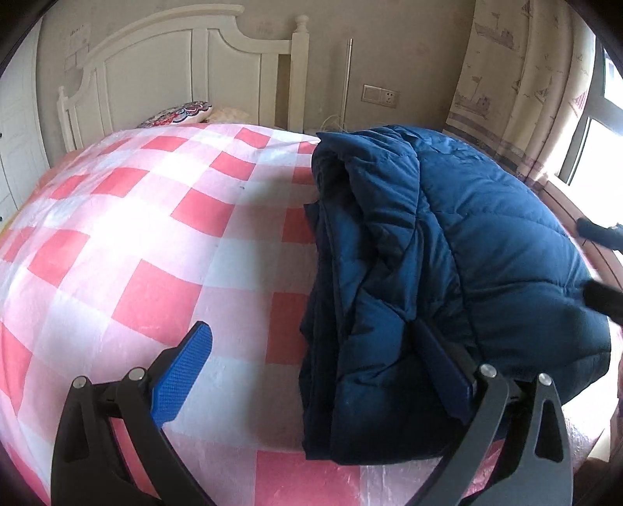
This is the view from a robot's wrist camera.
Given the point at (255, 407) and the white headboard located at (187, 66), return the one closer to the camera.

The point at (255, 407).

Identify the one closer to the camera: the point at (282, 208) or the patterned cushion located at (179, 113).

The point at (282, 208).

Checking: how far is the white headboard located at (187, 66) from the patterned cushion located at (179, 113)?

About 15.2 in.

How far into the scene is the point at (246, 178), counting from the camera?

About 12.1 in.

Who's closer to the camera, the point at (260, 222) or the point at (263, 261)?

The point at (263, 261).

